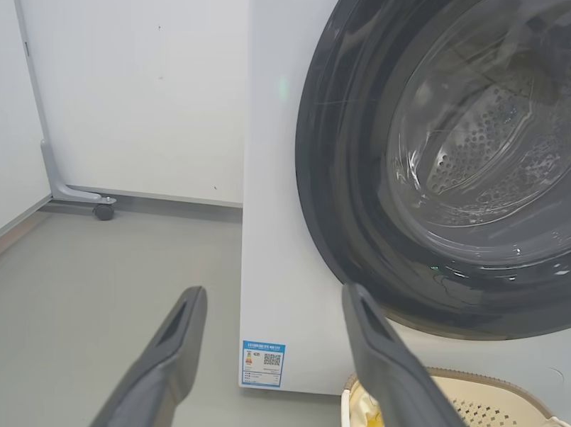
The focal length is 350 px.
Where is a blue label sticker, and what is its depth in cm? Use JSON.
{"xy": [262, 355], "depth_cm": 47.9}
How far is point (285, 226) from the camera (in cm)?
36.6
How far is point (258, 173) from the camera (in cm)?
33.9
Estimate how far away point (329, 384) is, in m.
0.504
